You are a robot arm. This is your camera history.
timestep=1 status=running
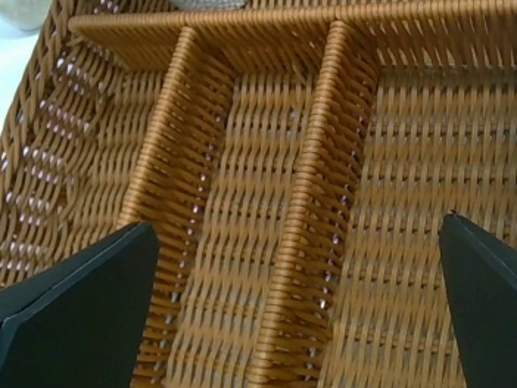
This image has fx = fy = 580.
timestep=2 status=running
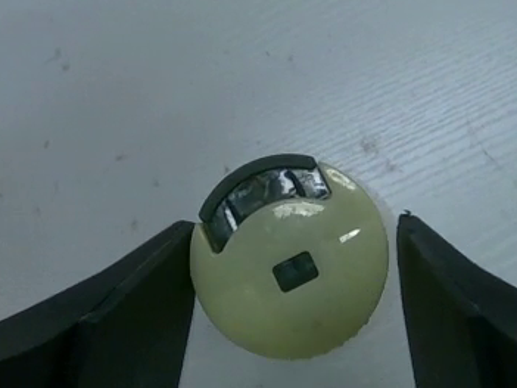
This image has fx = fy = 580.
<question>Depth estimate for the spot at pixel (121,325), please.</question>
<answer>Maybe 9.5 centimeters.</answer>
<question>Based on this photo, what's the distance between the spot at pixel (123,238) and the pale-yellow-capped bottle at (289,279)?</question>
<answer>I get 14.1 centimeters.</answer>
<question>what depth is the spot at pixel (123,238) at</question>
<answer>The camera is 25.4 centimeters from the spot at pixel (123,238).</answer>
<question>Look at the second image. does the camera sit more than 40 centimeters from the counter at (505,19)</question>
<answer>no</answer>
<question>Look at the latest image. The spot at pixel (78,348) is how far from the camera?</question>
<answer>Depth: 8.0 centimeters.</answer>
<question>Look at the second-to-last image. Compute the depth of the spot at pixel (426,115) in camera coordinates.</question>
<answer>Somewhere near 26.8 centimeters.</answer>
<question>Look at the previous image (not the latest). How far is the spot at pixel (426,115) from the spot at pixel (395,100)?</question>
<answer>My estimate is 1.9 centimeters.</answer>
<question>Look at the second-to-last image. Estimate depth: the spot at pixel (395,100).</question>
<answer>27.8 centimeters, roughly.</answer>
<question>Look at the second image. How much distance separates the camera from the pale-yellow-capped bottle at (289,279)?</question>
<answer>Looks like 12.9 centimeters.</answer>
